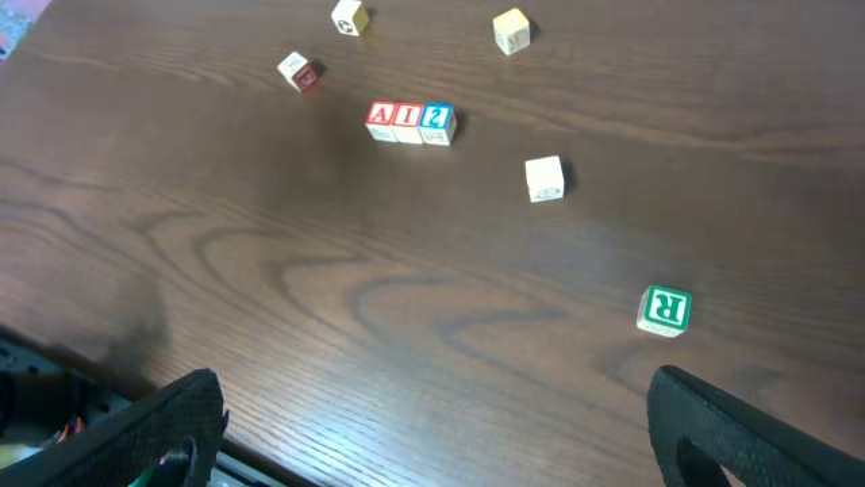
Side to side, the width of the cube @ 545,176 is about 3.2 cm.
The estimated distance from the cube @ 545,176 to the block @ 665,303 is 14.4 cm.
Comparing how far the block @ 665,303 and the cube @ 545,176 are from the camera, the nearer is the block.
